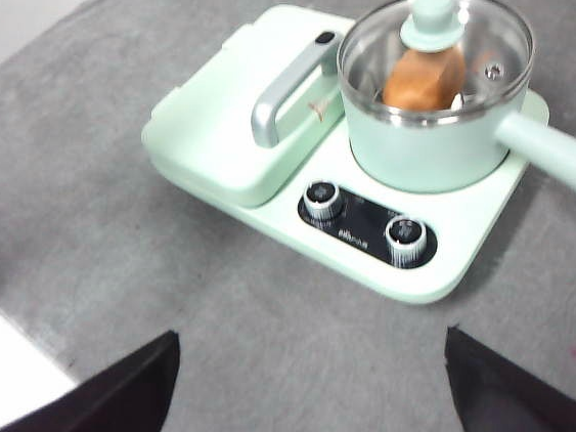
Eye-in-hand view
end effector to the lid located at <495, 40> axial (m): 0.30
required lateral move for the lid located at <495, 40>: right
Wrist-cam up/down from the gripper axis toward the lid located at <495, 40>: up
